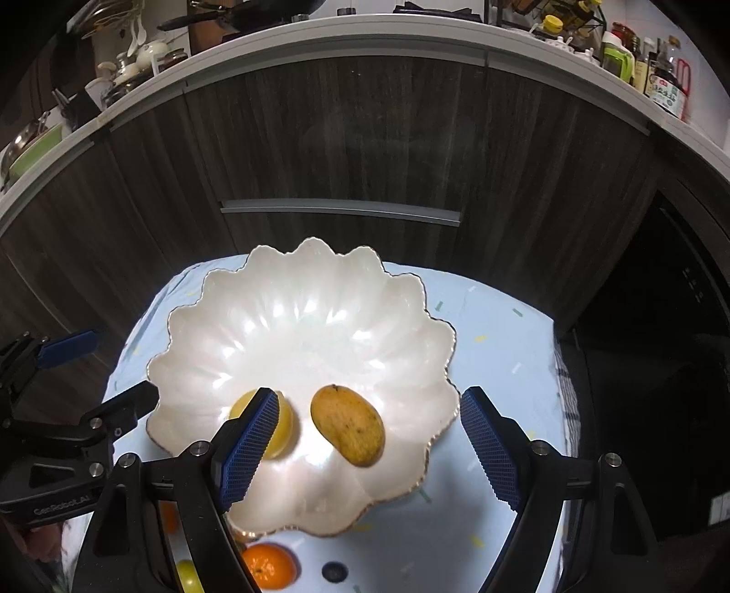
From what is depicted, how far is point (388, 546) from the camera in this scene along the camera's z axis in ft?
0.58

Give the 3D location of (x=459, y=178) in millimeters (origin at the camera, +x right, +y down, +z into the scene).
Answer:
(171, -258, 468)

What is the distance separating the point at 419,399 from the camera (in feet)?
0.76

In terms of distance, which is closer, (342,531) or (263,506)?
(342,531)

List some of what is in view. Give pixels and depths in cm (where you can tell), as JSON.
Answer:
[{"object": "white scalloped bowl", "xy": [205, 291], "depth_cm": 27.0}, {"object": "round yellow fruit", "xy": [285, 426]}, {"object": "dark berry", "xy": [335, 570]}, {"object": "spotted mango", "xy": [349, 424], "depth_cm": 21.1}]

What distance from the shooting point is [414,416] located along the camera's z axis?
22.4 cm

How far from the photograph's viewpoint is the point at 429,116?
38.4 cm

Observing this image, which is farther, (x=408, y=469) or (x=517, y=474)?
(x=408, y=469)

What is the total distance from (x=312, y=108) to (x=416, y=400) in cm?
49.7

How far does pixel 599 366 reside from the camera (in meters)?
0.52

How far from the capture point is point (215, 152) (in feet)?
1.59

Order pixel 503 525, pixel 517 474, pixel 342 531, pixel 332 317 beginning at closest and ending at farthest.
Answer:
pixel 517 474, pixel 342 531, pixel 503 525, pixel 332 317

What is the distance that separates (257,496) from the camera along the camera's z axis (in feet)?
0.61

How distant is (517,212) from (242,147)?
23.28 inches

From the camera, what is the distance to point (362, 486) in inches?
7.61

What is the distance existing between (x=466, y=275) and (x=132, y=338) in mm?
694

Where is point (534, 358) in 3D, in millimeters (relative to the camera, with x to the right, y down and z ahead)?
(181, 48, 268)

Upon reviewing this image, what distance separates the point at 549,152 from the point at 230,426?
1.884 feet
